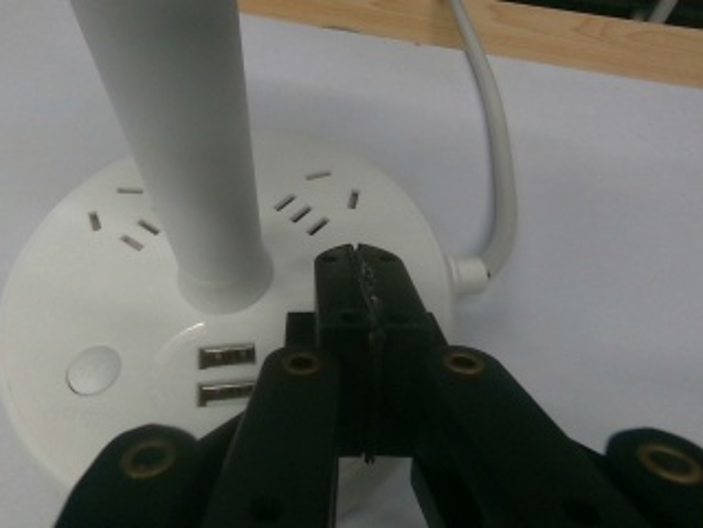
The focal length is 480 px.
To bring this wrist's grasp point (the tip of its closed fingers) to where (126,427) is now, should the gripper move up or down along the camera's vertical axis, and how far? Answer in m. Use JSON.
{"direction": "down", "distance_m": 0.029}

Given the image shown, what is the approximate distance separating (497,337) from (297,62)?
159 millimetres

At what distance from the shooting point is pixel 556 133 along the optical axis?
20.6cm

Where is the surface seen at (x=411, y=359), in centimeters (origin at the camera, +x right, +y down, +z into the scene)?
(1.0, 1.6, 7.9)

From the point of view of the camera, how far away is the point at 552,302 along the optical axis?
15.9cm

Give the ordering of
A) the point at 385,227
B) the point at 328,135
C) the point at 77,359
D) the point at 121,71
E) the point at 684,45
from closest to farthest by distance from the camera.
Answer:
the point at 121,71, the point at 77,359, the point at 385,227, the point at 328,135, the point at 684,45

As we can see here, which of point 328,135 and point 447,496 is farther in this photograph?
point 328,135

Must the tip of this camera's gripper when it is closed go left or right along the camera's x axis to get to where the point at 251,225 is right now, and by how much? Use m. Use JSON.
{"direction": "left", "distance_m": 0.020}

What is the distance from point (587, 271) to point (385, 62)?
5.29 inches

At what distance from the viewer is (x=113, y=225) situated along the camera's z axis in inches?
4.98

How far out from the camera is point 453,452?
6.4cm

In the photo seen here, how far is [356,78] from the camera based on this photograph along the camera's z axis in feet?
0.732

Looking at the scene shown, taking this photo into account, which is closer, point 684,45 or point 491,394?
point 491,394

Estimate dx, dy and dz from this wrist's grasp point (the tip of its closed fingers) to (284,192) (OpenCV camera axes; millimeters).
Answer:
(-18, -27, 25)

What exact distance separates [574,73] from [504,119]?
5.8 centimetres

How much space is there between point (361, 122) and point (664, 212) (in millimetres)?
119

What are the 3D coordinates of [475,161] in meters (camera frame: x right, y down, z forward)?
(0.049, -0.041, 0.195)

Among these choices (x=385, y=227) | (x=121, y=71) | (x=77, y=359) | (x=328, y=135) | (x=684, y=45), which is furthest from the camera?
(x=684, y=45)

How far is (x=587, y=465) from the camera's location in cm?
5.6

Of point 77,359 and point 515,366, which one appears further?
point 515,366

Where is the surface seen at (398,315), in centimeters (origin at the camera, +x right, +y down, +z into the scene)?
(0.8, 0.9, 8.2)

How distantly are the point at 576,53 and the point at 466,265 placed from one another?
0.201 meters

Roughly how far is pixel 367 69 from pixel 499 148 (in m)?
0.077

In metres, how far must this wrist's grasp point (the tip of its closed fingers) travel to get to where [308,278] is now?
0.009

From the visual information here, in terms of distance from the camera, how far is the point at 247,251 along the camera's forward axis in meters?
0.106

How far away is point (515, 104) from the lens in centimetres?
21.6

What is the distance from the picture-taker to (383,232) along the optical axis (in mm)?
133
